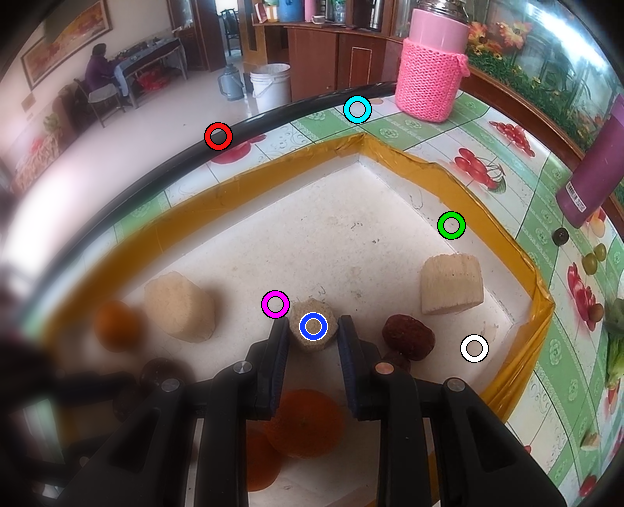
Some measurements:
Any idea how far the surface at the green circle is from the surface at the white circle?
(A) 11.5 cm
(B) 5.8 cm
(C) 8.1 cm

(C) 8.1 cm

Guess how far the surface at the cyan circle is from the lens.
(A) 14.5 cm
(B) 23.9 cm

(B) 23.9 cm

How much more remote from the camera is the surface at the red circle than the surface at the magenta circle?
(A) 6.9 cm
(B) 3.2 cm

(A) 6.9 cm

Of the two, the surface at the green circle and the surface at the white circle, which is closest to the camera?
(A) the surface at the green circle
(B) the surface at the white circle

(B) the surface at the white circle

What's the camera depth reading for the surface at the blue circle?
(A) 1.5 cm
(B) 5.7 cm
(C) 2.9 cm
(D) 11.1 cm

(D) 11.1 cm

